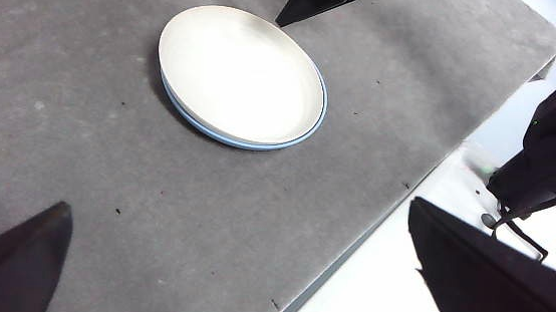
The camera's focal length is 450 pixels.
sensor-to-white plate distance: 21.3 in.
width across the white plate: 8.0 in.
